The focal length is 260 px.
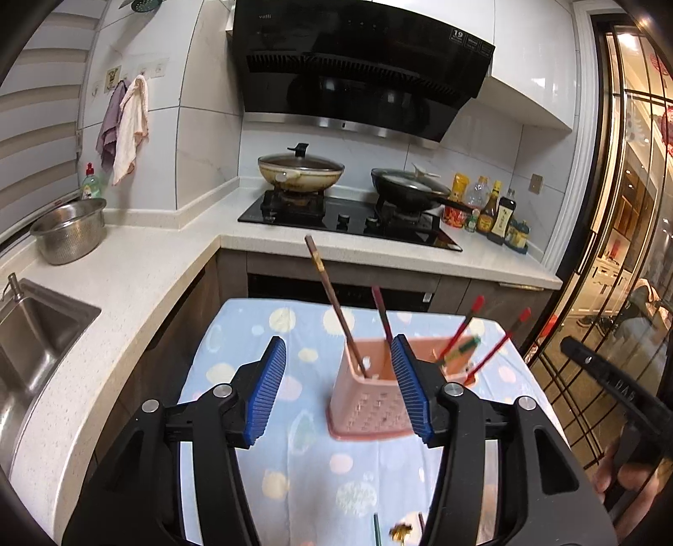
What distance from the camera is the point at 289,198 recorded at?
35.96 inches

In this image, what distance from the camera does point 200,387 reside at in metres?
0.322

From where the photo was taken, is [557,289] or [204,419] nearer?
[204,419]

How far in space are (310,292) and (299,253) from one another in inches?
5.50

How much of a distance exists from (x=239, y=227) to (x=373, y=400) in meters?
0.629

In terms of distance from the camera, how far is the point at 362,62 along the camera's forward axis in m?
0.653

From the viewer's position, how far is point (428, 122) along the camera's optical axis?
931 millimetres

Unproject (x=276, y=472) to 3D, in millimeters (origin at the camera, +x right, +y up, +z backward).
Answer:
(-74, -245, -242)

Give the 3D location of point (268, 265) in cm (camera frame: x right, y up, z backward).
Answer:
(-19.5, 2.1, -72.5)

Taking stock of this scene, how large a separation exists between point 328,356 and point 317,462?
194 millimetres

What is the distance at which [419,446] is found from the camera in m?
0.299

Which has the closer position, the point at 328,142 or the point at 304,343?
the point at 304,343

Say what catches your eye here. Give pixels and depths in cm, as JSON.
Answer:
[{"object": "speckled stone counter", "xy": [125, 269], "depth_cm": 43.5}]

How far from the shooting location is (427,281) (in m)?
0.777

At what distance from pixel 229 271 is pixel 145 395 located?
458mm

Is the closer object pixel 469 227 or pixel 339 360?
pixel 339 360

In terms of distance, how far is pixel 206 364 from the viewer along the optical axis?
36.2 cm

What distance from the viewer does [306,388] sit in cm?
36.7
